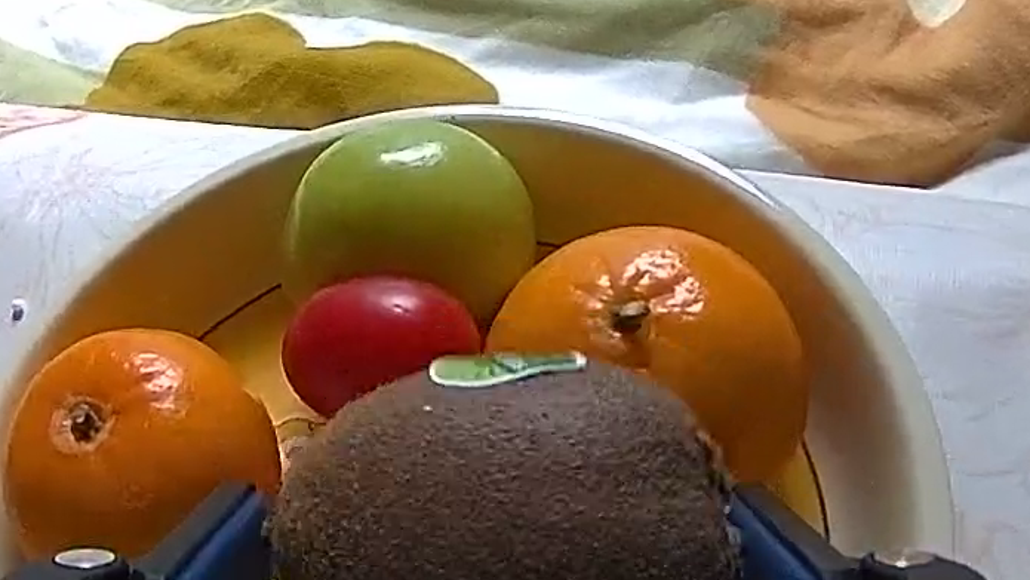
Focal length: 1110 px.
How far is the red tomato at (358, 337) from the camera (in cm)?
20.6
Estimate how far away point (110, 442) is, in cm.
19.6
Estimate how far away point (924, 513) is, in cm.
17.8
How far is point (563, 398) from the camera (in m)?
0.120
